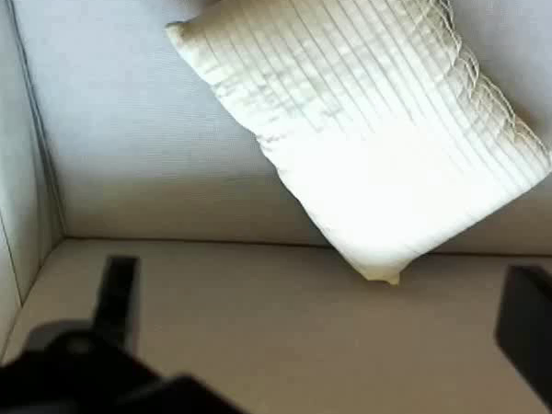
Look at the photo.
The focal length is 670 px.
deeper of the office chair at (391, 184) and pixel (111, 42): Not visible.
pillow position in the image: (362, 92)
